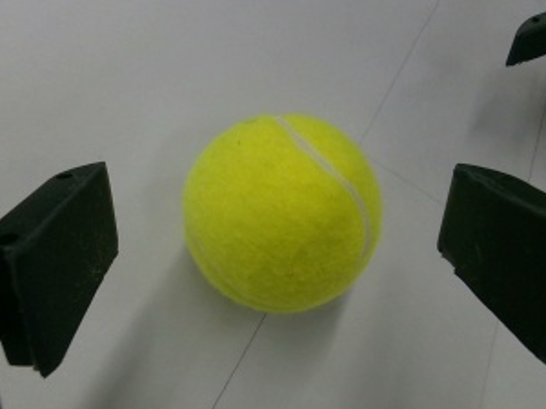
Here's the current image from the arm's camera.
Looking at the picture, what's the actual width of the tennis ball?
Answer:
2.4 inches
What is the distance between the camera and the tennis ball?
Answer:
4.1 inches
